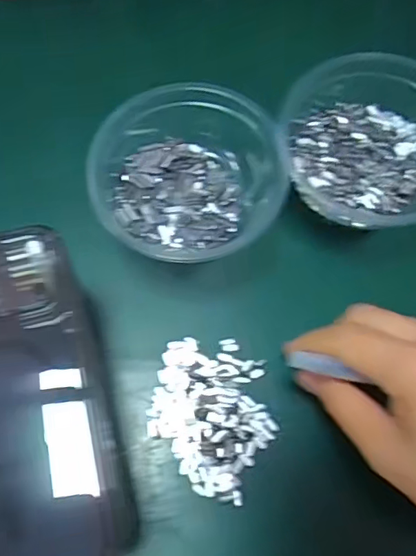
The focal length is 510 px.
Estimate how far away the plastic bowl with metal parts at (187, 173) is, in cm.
30.3
